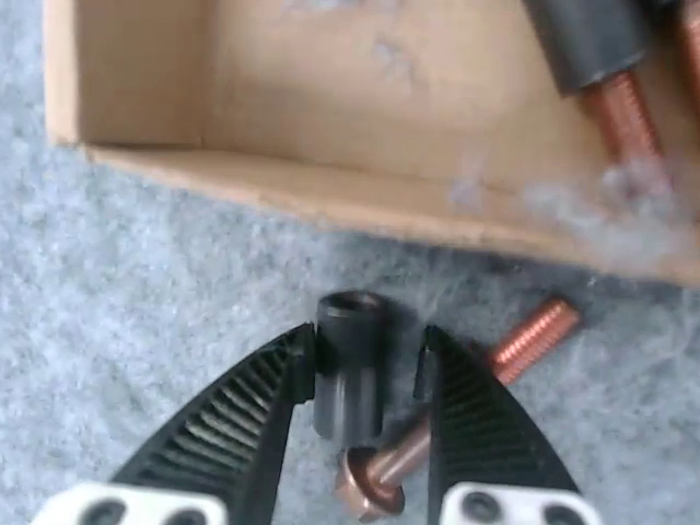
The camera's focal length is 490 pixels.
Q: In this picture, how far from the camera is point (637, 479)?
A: 124mm or so.
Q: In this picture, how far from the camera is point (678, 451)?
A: 120mm or so.
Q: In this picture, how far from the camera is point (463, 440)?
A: 89mm or so.
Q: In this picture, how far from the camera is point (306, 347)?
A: 114mm or so.
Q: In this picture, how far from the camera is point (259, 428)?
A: 92mm or so.
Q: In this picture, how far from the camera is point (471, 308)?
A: 124mm or so.
